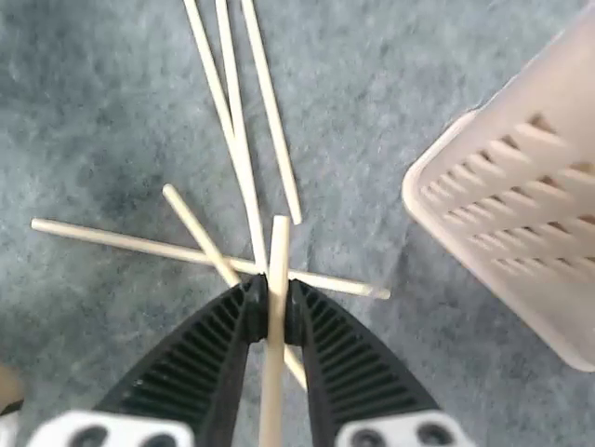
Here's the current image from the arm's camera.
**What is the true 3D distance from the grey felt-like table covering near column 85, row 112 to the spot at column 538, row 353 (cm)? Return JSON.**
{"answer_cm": 27.8}

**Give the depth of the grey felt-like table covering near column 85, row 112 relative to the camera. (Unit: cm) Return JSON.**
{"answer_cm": 23.9}

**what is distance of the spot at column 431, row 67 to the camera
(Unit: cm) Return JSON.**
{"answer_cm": 23.8}

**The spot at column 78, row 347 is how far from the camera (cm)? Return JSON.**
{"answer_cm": 22.6}

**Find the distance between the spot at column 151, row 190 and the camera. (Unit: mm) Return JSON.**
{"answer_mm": 234}

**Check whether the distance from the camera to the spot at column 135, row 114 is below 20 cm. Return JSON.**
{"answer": false}

